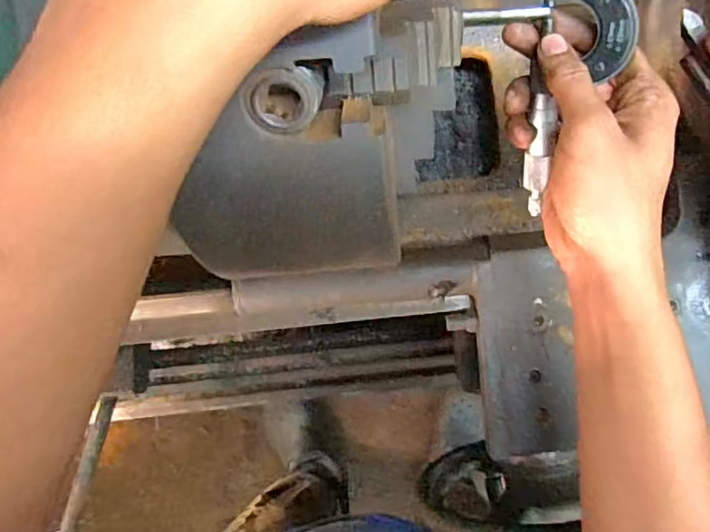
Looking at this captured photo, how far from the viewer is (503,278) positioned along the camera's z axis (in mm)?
424

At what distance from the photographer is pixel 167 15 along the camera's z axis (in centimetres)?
14.3

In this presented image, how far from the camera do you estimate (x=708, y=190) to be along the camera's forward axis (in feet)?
1.32

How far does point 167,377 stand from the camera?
0.79 m

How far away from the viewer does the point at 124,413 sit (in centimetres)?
92.8

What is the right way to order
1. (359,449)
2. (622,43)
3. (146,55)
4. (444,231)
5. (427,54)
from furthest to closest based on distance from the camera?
(359,449), (444,231), (622,43), (427,54), (146,55)

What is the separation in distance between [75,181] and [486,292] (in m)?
0.32

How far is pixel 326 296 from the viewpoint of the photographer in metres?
0.46

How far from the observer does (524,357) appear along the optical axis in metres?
0.42

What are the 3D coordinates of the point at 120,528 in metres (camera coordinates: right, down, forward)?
(-0.451, 0.517, 1.400)

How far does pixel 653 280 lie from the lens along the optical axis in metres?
0.27

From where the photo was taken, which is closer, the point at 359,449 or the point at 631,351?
the point at 631,351

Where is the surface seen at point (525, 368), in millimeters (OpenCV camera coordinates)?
(124, 71, 424)

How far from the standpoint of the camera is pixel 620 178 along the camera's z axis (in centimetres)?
26.1

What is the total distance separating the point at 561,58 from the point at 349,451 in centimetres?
119.6

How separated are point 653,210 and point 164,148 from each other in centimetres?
21.8

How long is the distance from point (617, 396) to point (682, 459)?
1.63 inches

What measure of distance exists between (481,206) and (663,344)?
198 mm

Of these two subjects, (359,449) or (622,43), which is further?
(359,449)

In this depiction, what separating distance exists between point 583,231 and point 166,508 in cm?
135.4

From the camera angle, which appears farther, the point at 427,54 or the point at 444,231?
the point at 444,231

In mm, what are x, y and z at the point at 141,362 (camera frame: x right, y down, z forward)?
(-219, 96, 715)

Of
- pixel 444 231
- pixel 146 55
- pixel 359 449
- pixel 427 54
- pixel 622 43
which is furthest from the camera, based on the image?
pixel 359 449
